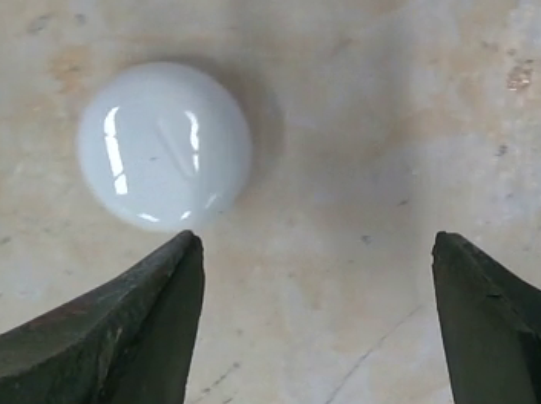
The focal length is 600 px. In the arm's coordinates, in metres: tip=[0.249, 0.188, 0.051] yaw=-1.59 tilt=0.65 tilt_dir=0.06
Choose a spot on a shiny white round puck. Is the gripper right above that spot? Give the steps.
Shiny white round puck: pixel (166, 146)
Spot straight below the gripper: (332, 198)
Gap right in the image ≈ -0.049 m
Gap up in the image ≈ 0.017 m
Image right, in the arm's axes = (cos(yaw), sin(yaw)) = (cos(-1.59), sin(-1.59)) = (-0.019, -1.000)
Image up, in the arm's axes = (-sin(yaw), cos(yaw)) = (1.000, -0.019)
Move = gap right · image right + gap up · image up = -0.049 · (-0.019, -1.000) + 0.017 · (1.000, -0.019) = (0.018, 0.049) m
New position = tip + move = (0.249, 0.188) + (0.018, 0.049) = (0.267, 0.237) m
Distance to move = √(0.018² + 0.049²) = 0.052 m
Lined up (within 0.02 m)? 0.052 ≥ 0.02, so no
